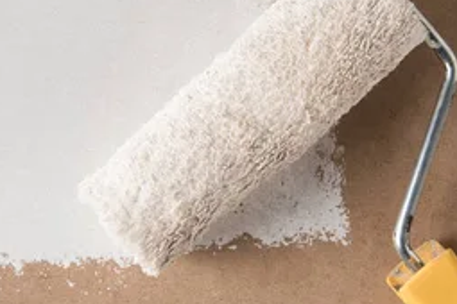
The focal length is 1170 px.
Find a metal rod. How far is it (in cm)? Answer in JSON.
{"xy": [427, 149], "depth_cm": 56.5}
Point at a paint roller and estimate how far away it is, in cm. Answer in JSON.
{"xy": [278, 131], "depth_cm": 54.1}
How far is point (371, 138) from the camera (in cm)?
58.7
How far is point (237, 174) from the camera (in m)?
0.544
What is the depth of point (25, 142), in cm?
59.0
